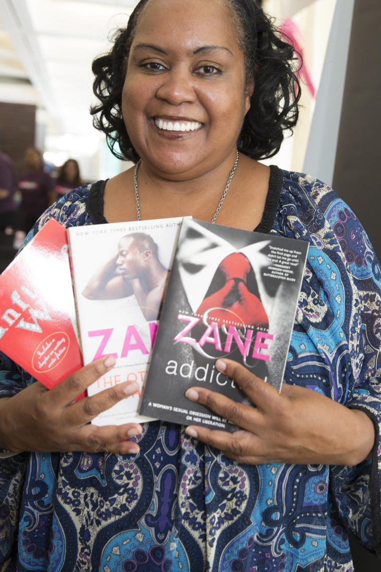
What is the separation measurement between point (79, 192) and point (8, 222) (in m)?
5.83

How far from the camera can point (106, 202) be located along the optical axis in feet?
3.64

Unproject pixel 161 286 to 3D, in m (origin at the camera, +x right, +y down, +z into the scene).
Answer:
(-0.05, 0.00, 0.90)

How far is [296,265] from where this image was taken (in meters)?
0.86

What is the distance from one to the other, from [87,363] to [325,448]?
40cm

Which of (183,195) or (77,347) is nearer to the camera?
(77,347)

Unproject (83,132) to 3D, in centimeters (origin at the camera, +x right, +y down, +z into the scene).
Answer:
(-428, -612, 2116)

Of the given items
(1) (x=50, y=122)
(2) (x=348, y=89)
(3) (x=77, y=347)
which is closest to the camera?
(3) (x=77, y=347)

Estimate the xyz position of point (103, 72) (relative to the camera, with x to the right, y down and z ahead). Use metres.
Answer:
(-0.22, -0.53, 1.32)

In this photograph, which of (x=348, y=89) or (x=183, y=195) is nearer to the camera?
(x=183, y=195)

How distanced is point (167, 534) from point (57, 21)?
6838 millimetres

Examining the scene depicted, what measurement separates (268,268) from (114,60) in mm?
718

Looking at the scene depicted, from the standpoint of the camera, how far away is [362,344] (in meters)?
1.00

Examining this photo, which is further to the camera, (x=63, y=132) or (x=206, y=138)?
(x=63, y=132)

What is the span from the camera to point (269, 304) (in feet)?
2.82

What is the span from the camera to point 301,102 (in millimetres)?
3002

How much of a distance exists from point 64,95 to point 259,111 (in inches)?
473

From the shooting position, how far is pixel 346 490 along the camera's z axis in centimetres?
102

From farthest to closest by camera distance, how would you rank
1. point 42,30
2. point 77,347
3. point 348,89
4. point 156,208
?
point 42,30
point 348,89
point 156,208
point 77,347

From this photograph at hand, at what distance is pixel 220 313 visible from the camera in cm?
86

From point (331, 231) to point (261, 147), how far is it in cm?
34

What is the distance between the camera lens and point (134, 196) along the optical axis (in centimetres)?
111

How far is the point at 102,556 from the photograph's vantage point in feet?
3.15
